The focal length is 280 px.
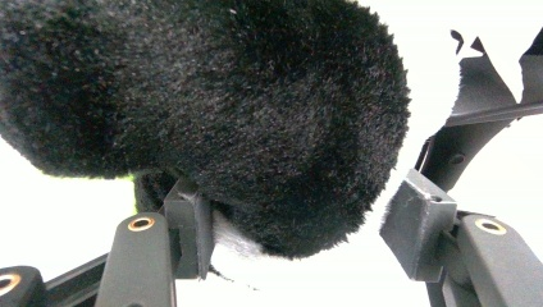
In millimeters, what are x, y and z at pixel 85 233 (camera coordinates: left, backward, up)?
(165, -244, -71)

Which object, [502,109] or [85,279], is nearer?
[85,279]

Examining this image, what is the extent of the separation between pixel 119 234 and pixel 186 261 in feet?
0.07

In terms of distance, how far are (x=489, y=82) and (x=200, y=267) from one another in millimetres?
385

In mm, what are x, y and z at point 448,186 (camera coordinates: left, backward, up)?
(-302, -471, -56)

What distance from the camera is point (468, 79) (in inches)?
12.81

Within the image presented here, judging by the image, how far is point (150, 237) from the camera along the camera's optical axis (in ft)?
0.20

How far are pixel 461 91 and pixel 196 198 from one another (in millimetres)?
348

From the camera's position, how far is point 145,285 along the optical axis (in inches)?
1.99

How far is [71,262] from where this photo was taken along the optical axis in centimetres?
23.4

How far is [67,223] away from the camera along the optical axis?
0.24 metres

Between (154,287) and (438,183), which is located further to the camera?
(438,183)

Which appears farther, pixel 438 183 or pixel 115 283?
pixel 438 183

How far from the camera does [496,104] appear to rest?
11.97 inches

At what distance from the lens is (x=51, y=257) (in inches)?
8.89

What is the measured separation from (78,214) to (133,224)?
0.23m

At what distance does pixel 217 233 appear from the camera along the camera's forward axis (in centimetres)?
9.0
